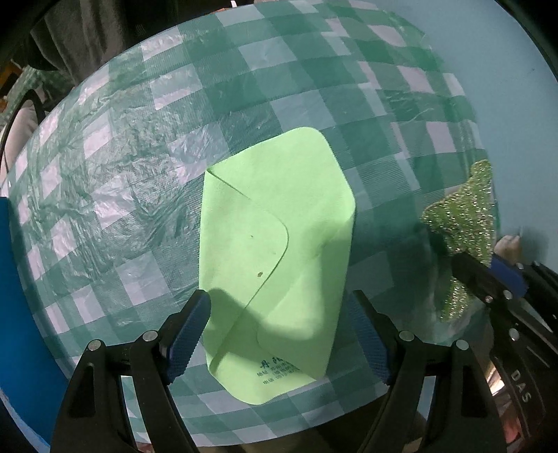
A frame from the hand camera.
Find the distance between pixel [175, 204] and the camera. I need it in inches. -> roughly 4.0 in
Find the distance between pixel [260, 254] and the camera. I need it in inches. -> roughly 4.2 in
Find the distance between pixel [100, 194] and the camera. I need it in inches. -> roughly 3.7 in
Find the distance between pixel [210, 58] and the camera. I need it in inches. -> roughly 3.7 in
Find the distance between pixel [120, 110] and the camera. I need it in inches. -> roughly 3.6 in
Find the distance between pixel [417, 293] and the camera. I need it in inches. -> roughly 4.7 in
